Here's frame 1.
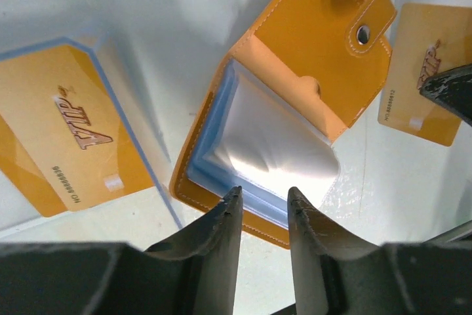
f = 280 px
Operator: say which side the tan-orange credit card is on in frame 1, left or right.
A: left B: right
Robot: B
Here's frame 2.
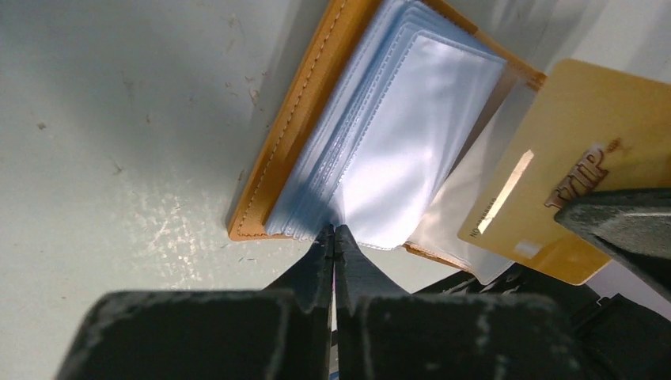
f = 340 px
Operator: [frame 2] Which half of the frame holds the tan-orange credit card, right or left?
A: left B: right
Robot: B
